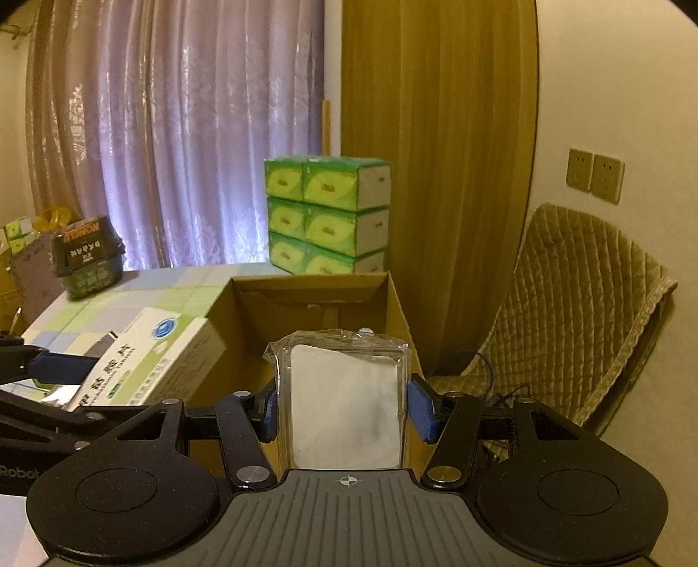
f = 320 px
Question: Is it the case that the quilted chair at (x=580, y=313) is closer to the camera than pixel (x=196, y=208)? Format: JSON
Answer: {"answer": true}

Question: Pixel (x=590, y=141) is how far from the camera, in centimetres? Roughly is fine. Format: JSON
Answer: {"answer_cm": 48}

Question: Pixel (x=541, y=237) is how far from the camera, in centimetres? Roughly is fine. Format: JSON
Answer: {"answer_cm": 64}

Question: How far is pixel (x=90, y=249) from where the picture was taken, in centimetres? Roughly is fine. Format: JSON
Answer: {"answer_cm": 58}

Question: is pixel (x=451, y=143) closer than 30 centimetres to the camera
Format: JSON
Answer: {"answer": false}

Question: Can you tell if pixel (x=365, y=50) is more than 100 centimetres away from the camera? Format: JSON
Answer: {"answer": false}

